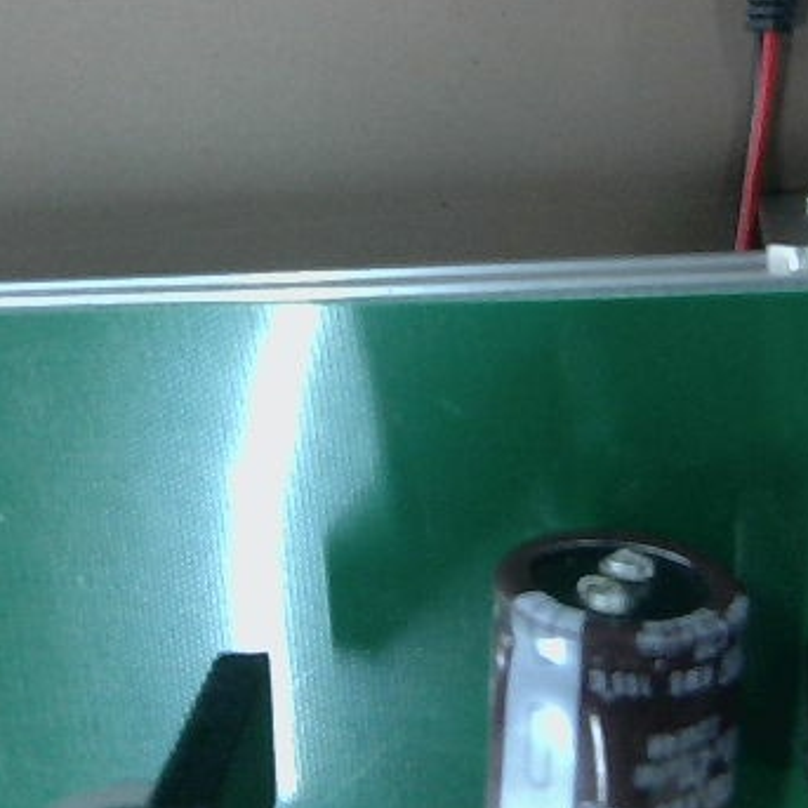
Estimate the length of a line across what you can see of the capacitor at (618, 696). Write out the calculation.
Physical size: about 2.8 cm
Edge pixels: (492, 691), (741, 701)
Apparent size = sqrt((741 - 492)^2 + (701 - 691)^2) = 249 px
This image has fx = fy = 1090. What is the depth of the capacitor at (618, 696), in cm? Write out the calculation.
Distance = focal length * physical size / apparent size = 1090 * 2.8 / 249 = 12.3 cm
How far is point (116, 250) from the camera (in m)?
0.230
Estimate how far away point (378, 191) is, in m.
0.215
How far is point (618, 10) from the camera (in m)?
0.200
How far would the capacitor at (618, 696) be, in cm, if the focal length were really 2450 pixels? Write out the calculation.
Distance = focal length * physical size / apparent size = 2450 * 2.8 / 249 = 27.6 cm
